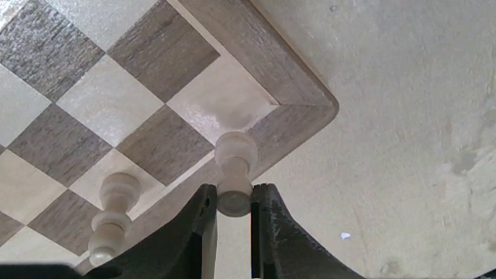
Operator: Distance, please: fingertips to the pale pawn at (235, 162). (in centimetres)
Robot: ~1.6 centimeters
